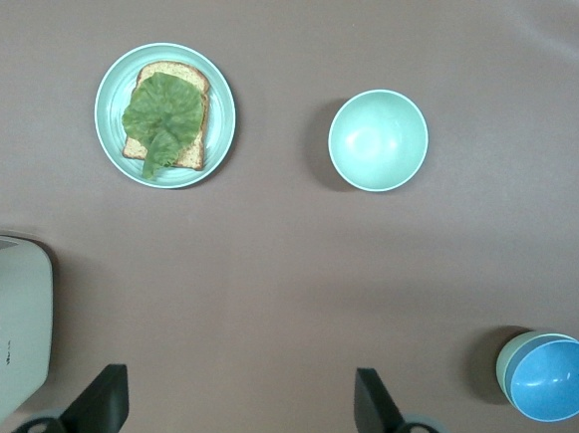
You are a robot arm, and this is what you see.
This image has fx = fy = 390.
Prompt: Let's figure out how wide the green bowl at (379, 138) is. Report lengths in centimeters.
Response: 13.5 centimeters

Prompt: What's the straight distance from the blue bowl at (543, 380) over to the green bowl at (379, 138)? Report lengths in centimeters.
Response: 45.6 centimeters

